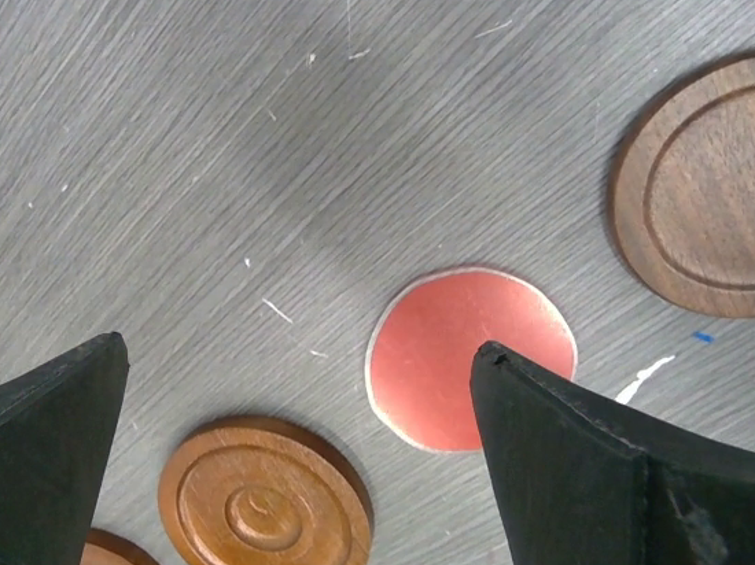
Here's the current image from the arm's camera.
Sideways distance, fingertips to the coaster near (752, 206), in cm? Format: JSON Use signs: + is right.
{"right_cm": 15.2}
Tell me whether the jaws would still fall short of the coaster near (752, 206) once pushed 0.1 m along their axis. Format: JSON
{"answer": false}
